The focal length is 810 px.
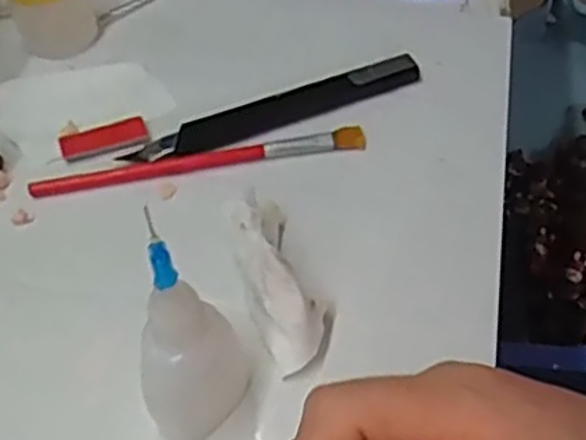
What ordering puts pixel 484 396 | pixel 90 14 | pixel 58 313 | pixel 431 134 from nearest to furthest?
1. pixel 484 396
2. pixel 58 313
3. pixel 431 134
4. pixel 90 14

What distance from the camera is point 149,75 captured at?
15.75 inches

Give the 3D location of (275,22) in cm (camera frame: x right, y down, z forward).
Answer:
(-0.9, -10.4, 42.7)

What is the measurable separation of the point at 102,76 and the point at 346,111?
4.75 inches

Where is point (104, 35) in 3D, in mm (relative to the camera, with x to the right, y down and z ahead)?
(-95, -93, 420)

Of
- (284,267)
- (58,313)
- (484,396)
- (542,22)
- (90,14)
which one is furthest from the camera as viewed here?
(542,22)

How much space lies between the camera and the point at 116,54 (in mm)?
411

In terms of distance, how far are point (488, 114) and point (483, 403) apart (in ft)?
0.654

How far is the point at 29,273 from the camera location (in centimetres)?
33.0

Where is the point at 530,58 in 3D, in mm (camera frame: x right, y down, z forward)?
(246, -168, 820)

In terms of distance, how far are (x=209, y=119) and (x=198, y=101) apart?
0.022 meters

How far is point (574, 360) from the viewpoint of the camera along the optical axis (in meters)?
0.610

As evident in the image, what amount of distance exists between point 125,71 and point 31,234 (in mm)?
102

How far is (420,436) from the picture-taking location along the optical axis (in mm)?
200

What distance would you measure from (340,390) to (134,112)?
0.698ft

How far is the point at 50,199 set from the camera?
0.351m

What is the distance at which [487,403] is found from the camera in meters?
0.205

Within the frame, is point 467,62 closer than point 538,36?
Yes

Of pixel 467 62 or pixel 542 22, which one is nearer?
pixel 467 62

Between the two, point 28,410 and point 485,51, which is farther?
point 485,51

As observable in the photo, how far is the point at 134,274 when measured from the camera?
324mm

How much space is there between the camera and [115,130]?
372mm

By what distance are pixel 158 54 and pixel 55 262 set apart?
130 mm
